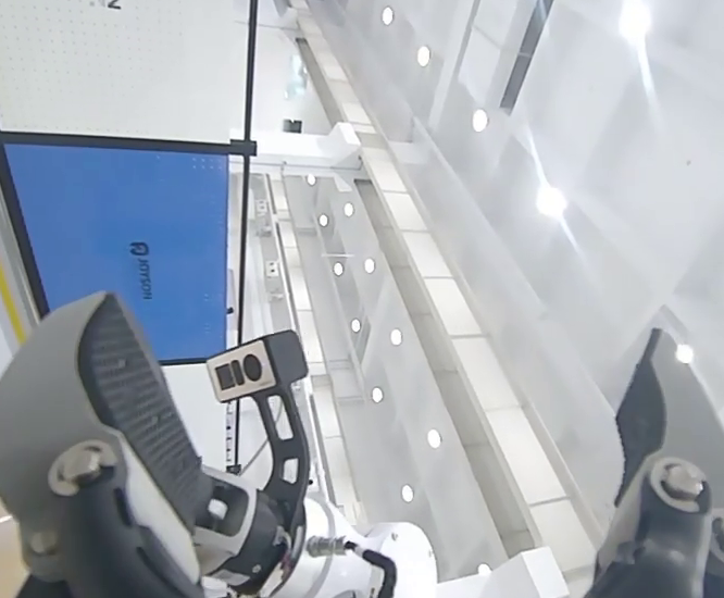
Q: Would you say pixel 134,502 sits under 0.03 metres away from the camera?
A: nope
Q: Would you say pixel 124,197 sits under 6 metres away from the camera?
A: yep
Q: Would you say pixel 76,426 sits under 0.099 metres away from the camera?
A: yep
